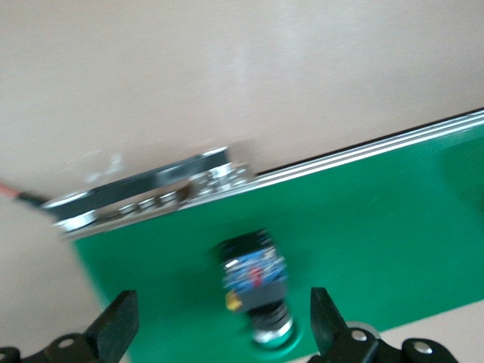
Question: Operator question: is the button at (255, 281) on the right of the gripper?
[A] Yes [B] No
Answer: A

